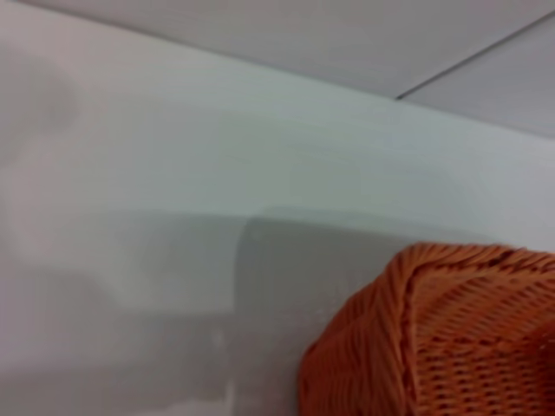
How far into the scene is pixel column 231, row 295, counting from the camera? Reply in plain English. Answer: Relative to the camera, pixel column 231, row 295 sits at a depth of 10.6 inches.
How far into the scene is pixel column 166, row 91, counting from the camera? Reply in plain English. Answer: Relative to the camera, pixel column 166, row 91 sits at a depth of 11.0 inches.
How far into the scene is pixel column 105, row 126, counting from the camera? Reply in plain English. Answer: Relative to the camera, pixel column 105, row 126 sits at a depth of 10.0 inches.
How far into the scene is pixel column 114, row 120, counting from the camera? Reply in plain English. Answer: Relative to the camera, pixel column 114, row 120 sits at a depth of 10.2 inches.
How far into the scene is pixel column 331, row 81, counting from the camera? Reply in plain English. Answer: Relative to the camera, pixel column 331, row 81 sits at a depth of 13.4 inches.
